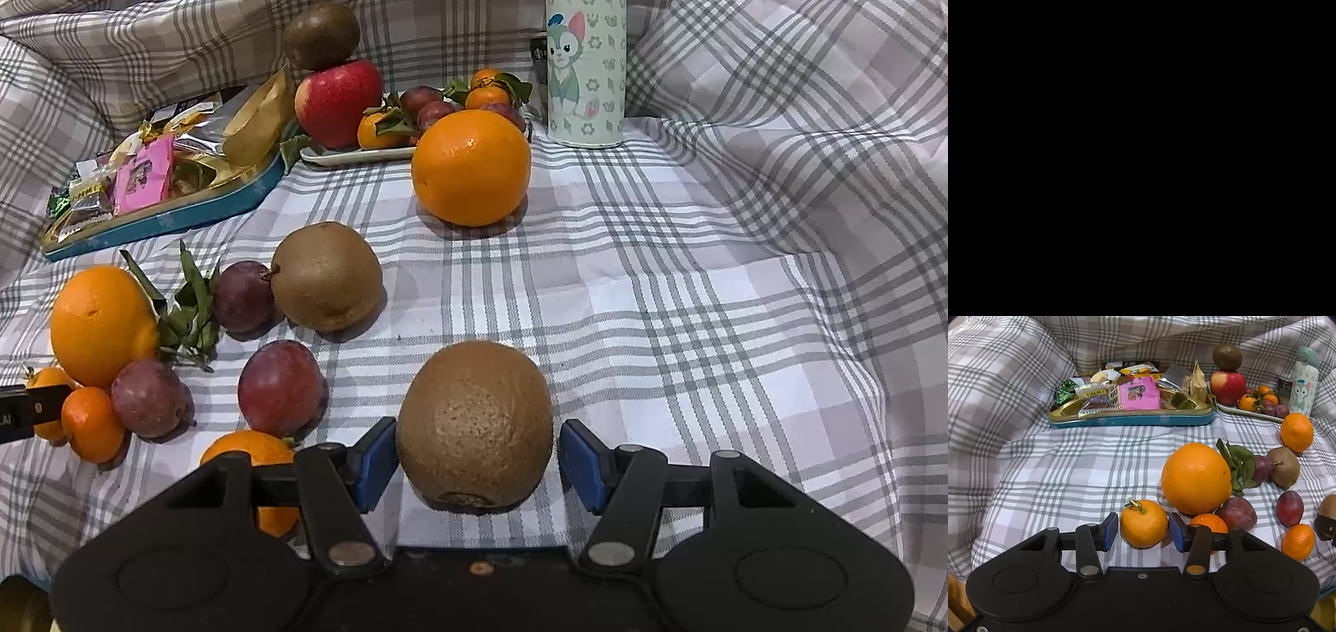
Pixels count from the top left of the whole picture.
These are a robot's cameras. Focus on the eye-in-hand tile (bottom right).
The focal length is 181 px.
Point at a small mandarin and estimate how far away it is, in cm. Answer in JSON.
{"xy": [1144, 524], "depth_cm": 14.8}
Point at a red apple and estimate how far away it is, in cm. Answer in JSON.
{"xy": [1228, 386], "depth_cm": 28.4}
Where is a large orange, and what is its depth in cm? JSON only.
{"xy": [1196, 478], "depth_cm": 14.6}
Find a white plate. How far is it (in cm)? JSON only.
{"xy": [1251, 413], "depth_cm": 29.1}
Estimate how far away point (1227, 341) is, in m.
0.297
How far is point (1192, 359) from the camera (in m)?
0.357
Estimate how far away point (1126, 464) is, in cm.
23.6
